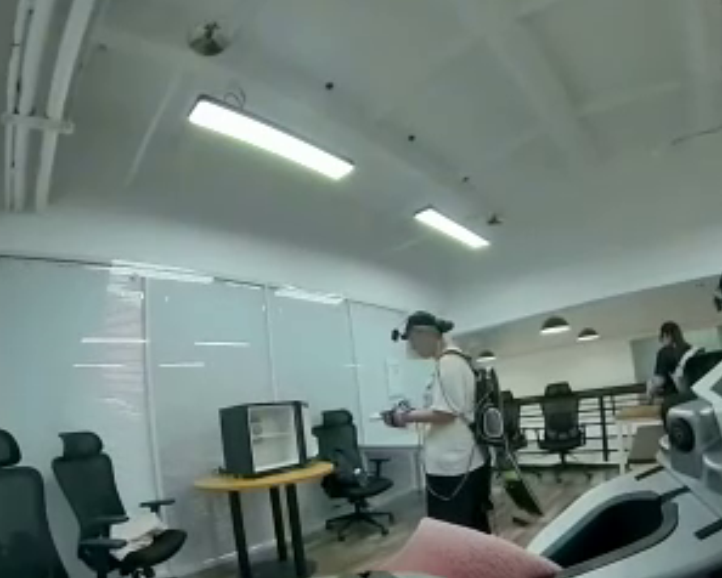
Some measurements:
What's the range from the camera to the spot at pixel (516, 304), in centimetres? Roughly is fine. 524 cm or so.
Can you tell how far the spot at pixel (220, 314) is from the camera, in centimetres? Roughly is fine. I'd say 311 cm.
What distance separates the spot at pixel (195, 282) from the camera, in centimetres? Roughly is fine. About 304 cm.
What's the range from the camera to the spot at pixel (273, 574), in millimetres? 2037 mm from the camera.
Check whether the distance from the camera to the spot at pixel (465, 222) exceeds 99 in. Yes
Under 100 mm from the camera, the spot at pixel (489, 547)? No
